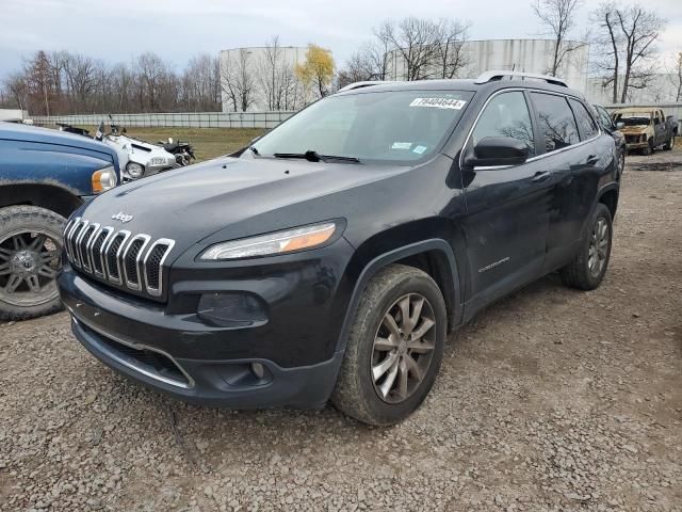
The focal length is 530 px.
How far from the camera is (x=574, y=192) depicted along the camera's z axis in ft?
13.3

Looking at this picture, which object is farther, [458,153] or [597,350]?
[597,350]

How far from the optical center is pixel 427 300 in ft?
8.88

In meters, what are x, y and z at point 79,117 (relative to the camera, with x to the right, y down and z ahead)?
(-34.28, -18.08, 68.94)

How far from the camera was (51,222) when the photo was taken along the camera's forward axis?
4.10 metres

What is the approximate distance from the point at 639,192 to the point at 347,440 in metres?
10.9

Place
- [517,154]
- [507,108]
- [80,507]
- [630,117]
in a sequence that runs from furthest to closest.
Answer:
[630,117]
[507,108]
[517,154]
[80,507]

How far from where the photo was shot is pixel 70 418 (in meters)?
2.80

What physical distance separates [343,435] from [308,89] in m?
71.9

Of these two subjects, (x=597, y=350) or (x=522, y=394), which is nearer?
(x=522, y=394)

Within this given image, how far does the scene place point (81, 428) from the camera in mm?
2715

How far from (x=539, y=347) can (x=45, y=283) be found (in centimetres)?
384

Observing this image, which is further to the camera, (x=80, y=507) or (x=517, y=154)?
(x=517, y=154)

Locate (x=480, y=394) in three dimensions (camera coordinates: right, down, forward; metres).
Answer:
(0.80, 0.80, 3.04)

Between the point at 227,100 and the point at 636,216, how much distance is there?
253 feet

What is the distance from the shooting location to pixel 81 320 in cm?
265

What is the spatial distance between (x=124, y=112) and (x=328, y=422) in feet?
285

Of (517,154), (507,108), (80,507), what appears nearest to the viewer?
(80,507)

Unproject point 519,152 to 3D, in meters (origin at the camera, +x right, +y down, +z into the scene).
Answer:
(0.99, -0.58, 2.92)

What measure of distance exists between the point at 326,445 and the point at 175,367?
0.84 metres

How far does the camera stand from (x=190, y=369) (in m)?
2.17

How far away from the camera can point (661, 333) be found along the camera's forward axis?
152 inches

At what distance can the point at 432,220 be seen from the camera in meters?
2.68
